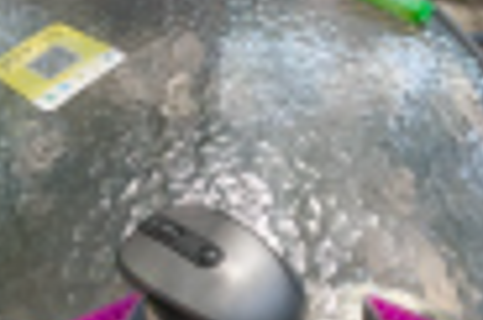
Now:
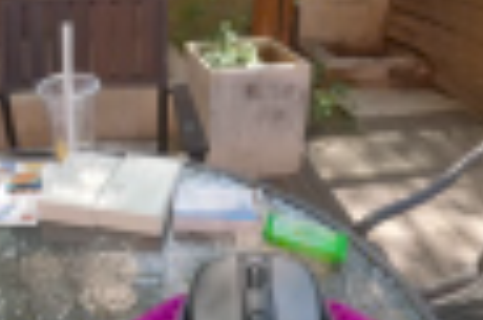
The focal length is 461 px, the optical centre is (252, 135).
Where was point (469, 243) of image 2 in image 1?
out of view
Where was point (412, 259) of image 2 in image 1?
out of view
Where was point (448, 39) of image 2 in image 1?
out of view
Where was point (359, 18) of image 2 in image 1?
out of view
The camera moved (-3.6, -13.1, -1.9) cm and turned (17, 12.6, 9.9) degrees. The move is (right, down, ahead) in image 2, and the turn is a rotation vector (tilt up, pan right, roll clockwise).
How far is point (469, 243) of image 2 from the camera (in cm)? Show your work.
Match in image 1: out of view, so can't triangulate
Depth: about 167.4 cm
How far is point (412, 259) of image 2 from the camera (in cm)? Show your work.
Match in image 1: out of view, so can't triangulate
Depth: about 158.7 cm
